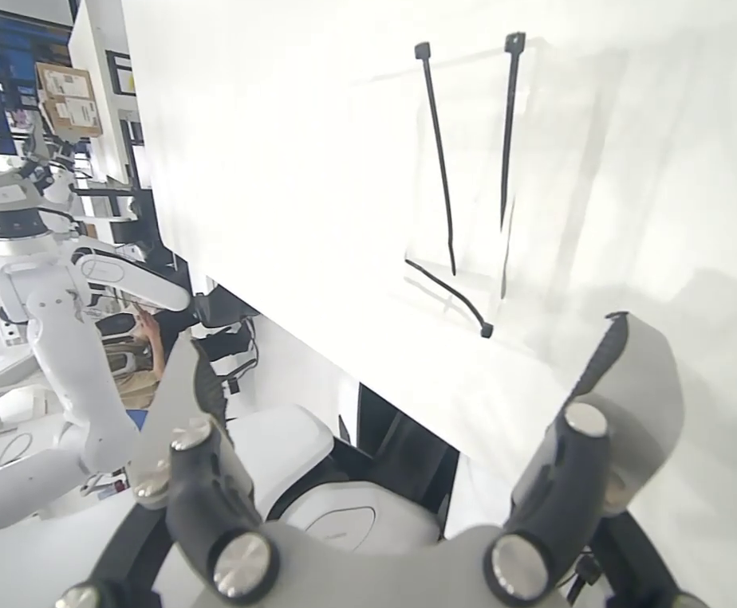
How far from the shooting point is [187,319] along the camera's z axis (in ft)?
7.530

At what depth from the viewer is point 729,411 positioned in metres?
0.110

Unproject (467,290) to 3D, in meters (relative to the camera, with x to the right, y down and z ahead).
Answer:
(0.054, -0.007, 0.186)

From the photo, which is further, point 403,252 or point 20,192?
point 20,192

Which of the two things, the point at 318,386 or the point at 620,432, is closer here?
the point at 620,432

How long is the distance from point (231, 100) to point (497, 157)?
12.82 inches

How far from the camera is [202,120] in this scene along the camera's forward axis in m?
0.458

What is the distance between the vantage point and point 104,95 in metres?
1.388

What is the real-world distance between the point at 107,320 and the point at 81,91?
1402mm

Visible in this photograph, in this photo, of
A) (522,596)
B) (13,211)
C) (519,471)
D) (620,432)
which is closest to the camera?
(522,596)

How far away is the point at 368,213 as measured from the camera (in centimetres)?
24.0

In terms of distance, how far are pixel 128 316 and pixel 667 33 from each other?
2.856m

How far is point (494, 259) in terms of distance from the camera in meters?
0.170

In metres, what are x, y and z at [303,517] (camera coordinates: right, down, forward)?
(-0.083, 0.288, 0.476)

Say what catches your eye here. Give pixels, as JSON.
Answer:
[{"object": "clear sheet", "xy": [563, 158]}]

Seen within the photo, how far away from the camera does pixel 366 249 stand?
0.247 m

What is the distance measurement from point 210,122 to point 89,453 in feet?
2.037

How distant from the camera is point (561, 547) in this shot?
0.058 metres
